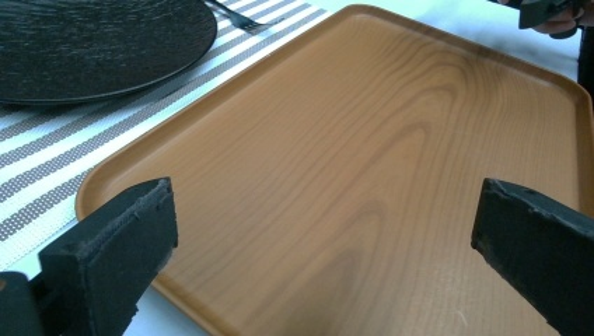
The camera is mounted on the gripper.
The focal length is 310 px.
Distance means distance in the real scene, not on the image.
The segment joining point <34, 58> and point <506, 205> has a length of 12.5 inches.
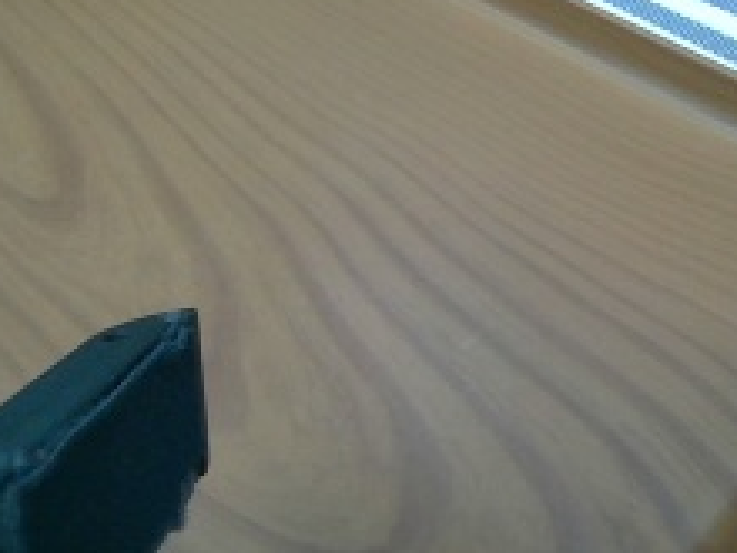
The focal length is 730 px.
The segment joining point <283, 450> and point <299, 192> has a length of 2.8 inches.
